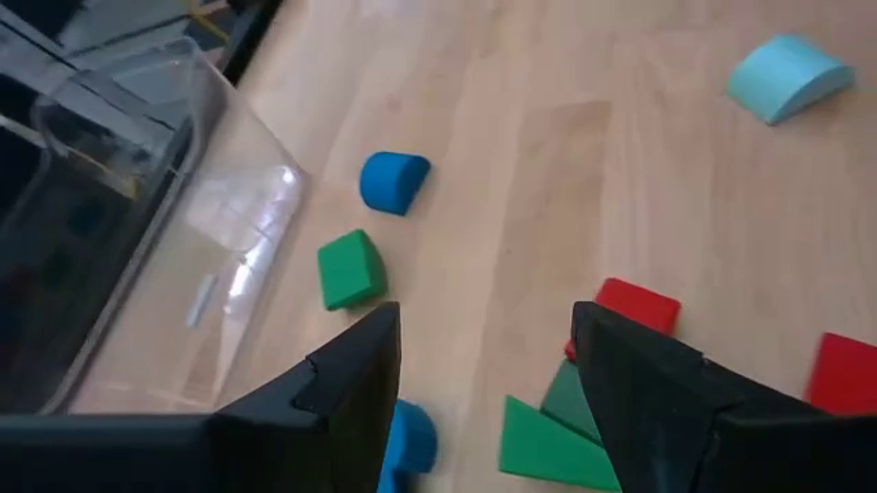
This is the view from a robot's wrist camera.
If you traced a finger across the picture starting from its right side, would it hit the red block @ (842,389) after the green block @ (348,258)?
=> No.
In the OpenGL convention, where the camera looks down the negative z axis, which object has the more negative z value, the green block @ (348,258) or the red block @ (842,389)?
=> The green block.
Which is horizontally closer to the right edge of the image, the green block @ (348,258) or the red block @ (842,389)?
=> The red block.
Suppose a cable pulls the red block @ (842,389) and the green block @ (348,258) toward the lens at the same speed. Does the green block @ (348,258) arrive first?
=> No.
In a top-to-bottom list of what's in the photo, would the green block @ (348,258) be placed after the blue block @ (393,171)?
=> Yes.
